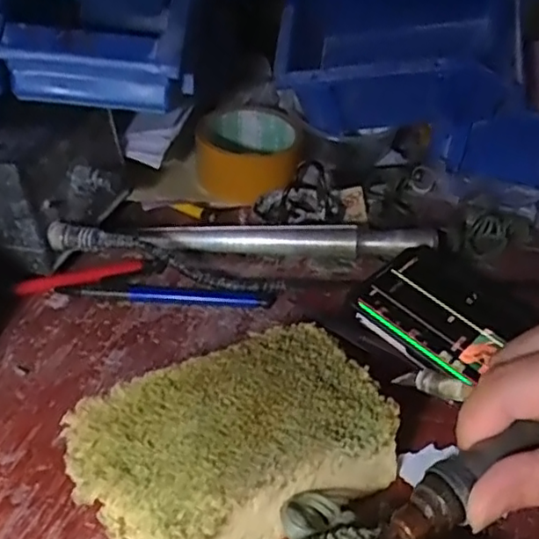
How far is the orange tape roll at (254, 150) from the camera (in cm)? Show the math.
Opposite edges: (195, 155), (299, 155)
Actual size: about 8.7 cm
Size in pixels = 299 - 195 = 104 px
Focal length: about 630 px
Distance from the camera = focal length * actual size / size in pixels = 630 * 8.7 / 104 = 52.7 cm
